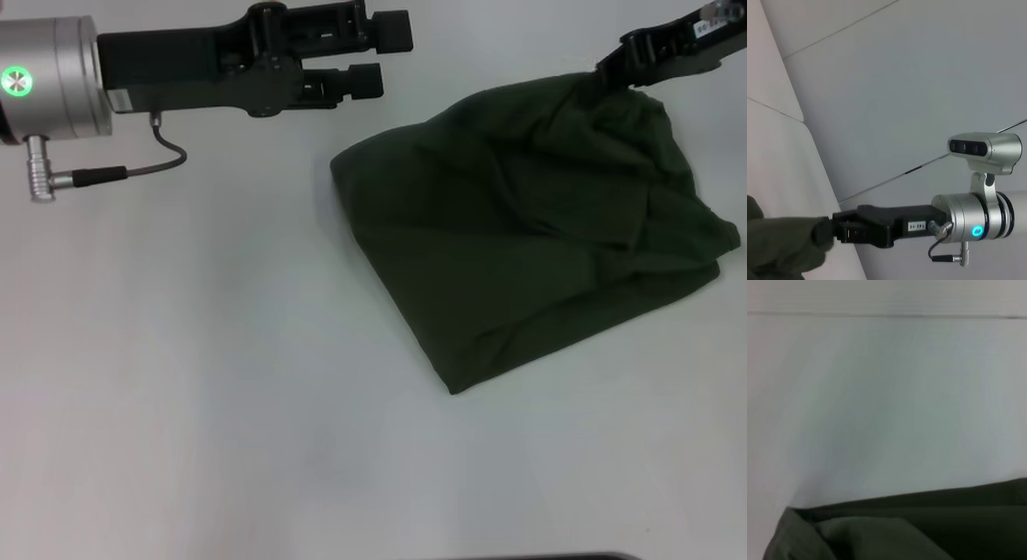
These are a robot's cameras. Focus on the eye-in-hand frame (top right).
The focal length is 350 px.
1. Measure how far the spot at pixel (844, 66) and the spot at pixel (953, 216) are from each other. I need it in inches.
19.4in.
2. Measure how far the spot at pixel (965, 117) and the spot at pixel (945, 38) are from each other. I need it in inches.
7.0in.
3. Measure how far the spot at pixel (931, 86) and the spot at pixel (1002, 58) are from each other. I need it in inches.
6.2in.
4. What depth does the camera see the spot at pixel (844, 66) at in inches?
31.6in.
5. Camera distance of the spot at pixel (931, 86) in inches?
30.3in.
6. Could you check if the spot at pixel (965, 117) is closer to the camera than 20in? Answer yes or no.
No.
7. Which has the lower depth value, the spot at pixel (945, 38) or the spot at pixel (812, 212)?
The spot at pixel (812, 212).
